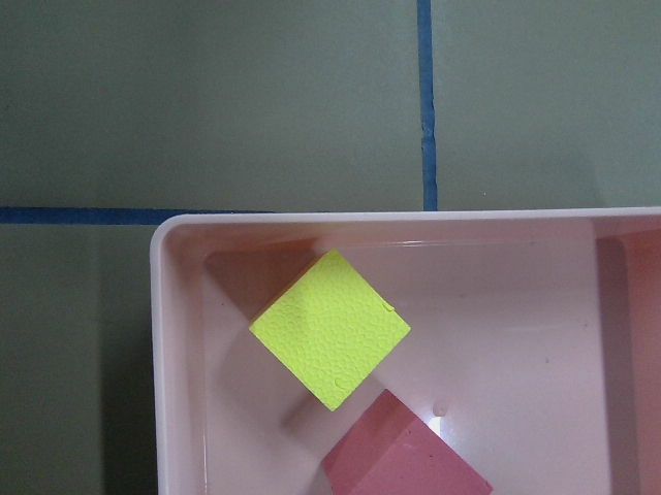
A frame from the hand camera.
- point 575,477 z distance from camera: 13.3 inches
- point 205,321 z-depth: 11.8 inches
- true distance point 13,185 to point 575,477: 16.4 inches
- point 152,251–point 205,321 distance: 4.1 inches
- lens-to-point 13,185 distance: 11.2 inches
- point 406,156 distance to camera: 13.0 inches
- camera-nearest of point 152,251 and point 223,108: point 152,251
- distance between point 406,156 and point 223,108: 4.9 inches
